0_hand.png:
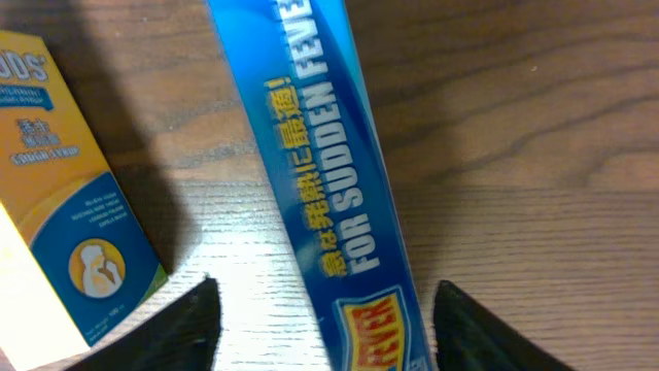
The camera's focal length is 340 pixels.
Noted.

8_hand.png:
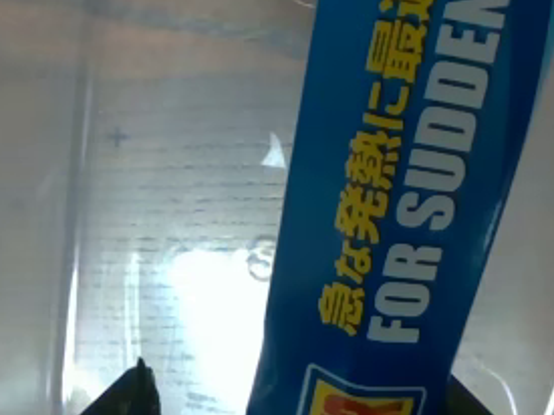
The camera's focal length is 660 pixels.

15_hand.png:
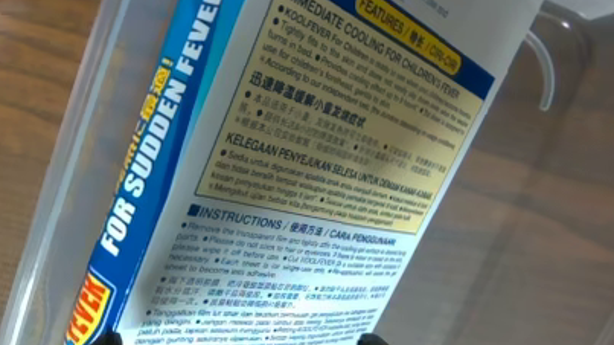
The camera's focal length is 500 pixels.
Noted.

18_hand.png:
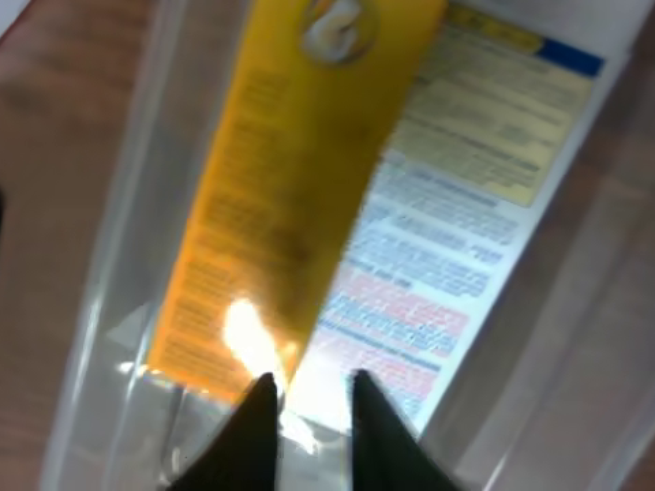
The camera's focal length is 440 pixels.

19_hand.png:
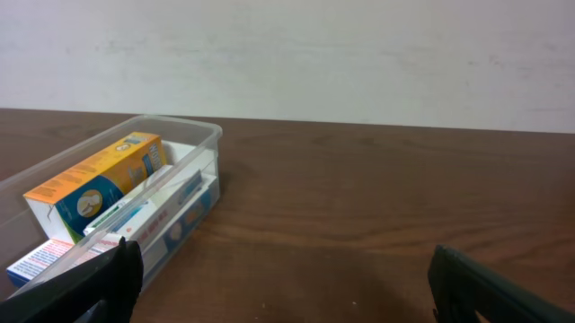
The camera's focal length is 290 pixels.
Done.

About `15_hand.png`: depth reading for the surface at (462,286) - 19.6 cm.
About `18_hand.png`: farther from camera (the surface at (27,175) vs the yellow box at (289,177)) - The surface at (27,175).
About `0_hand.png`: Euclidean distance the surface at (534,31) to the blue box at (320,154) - 14.3 cm.
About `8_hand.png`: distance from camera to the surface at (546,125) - 17.3 cm.
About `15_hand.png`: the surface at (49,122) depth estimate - 19.1 cm.
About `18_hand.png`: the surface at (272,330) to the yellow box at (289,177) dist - 4.0 cm.
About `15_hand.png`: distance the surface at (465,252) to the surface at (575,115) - 6.1 cm.
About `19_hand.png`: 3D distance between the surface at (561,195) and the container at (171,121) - 53.7 cm.
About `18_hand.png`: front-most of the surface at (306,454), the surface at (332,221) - The surface at (332,221).
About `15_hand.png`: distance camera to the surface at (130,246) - 9.6 cm.
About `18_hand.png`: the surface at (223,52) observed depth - 18.3 cm.
